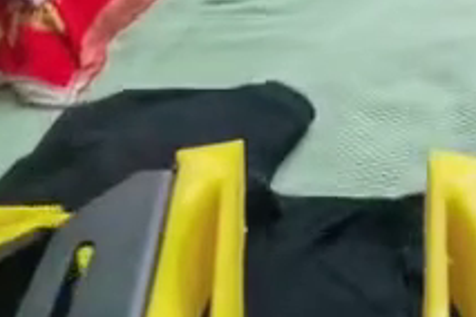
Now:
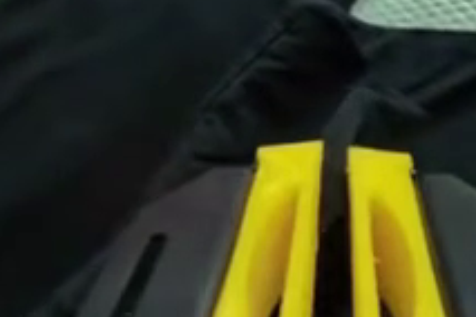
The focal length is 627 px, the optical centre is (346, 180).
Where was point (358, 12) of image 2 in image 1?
[274, 185]
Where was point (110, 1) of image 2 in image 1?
[112, 176]
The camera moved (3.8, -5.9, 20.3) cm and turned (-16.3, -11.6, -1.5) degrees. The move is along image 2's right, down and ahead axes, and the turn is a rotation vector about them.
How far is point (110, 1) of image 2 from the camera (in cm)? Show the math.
Match in image 1: (112, 176)
Lens distortion: too large to triangulate
Depth ≈ 33.2 cm
